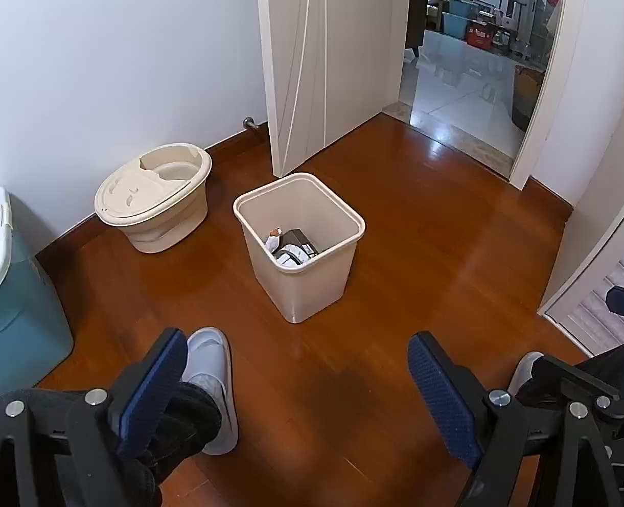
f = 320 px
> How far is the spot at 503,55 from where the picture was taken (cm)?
roughly 306.5 cm
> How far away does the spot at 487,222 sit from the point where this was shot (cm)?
roughly 99.1 cm
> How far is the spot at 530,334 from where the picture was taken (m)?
roughly 0.722 m
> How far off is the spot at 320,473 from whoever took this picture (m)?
roughly 0.529 m
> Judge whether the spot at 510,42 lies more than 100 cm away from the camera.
yes
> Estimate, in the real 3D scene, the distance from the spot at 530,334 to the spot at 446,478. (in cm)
roughly 46.3 cm
